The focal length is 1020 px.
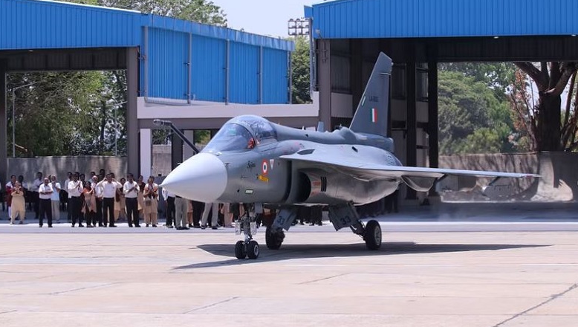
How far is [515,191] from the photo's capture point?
49.2 meters

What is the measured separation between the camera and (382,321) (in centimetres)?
1038

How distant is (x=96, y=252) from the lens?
826 inches

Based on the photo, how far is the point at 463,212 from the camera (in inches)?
1476

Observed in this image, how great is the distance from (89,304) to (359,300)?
320 centimetres

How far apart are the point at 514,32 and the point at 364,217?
7701 millimetres

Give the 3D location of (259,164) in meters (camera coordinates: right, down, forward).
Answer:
(-0.54, 0.02, 18.91)

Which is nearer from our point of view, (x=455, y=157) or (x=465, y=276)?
(x=465, y=276)

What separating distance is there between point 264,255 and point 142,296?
697 centimetres

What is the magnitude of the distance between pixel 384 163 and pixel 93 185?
39.3 feet

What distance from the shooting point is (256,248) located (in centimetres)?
1845

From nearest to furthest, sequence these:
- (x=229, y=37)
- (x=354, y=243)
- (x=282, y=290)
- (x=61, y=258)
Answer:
(x=282, y=290) → (x=61, y=258) → (x=354, y=243) → (x=229, y=37)

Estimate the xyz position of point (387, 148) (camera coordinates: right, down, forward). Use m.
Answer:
(2.29, -0.35, 23.72)

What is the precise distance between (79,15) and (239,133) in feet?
58.0

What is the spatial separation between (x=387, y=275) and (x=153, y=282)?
11.3 feet

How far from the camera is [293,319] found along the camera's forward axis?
10639 mm

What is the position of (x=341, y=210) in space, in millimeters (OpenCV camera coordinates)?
(1091, 983, 21234)

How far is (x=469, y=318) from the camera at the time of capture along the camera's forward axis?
34.3ft

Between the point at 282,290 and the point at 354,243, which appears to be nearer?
the point at 282,290

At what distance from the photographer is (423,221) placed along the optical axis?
32.7 meters

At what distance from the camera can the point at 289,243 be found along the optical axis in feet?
76.1

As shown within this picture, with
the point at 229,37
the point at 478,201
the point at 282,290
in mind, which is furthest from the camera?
the point at 478,201

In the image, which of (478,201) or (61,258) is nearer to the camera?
(61,258)
